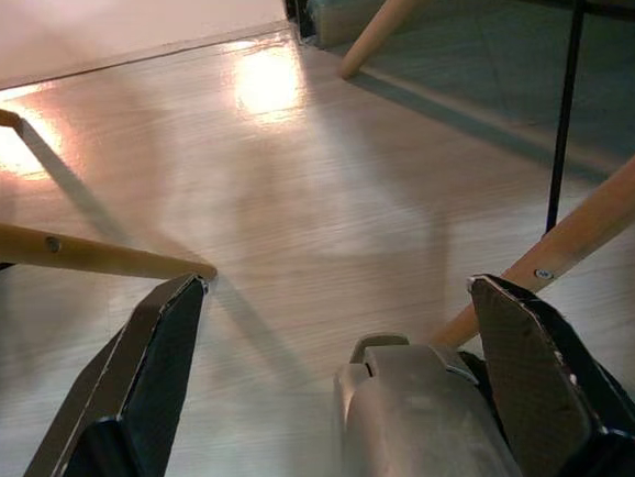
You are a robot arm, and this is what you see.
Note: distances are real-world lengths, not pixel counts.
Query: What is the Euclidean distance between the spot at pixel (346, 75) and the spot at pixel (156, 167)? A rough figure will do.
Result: Approx. 290 mm.
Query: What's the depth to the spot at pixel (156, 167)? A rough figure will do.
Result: Approx. 597 mm.
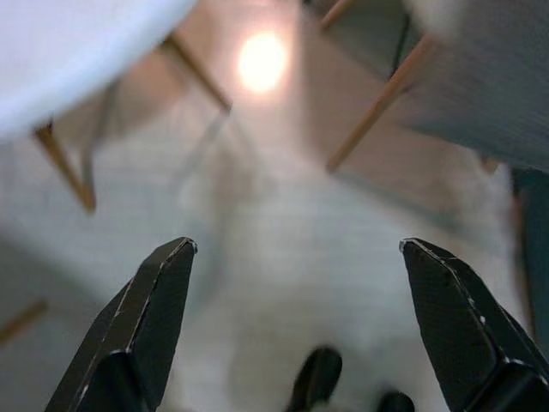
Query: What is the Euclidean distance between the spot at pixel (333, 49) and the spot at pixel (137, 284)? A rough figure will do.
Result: Approx. 950 mm.
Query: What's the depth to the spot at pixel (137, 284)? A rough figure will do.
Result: Approx. 79 mm.
